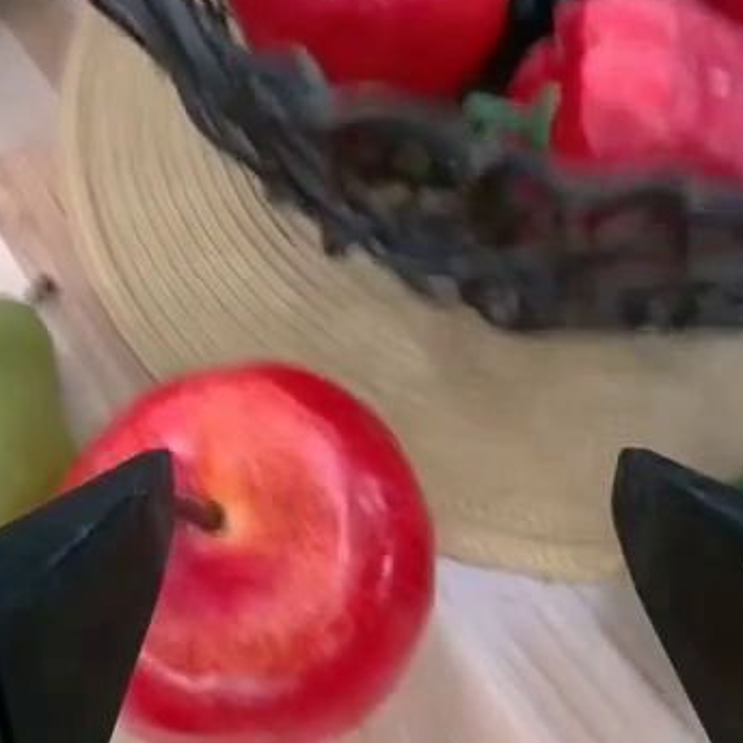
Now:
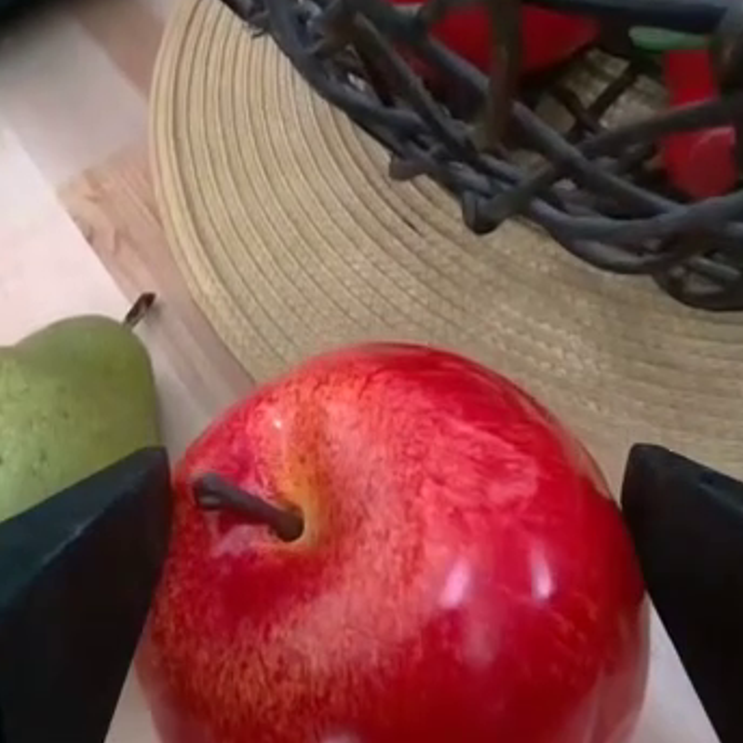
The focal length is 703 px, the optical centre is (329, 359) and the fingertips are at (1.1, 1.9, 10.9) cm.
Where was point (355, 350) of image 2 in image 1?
[247, 368]
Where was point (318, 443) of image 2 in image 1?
[231, 452]
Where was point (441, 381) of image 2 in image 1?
[319, 402]
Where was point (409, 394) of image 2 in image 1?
[297, 413]
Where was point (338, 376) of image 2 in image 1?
[238, 394]
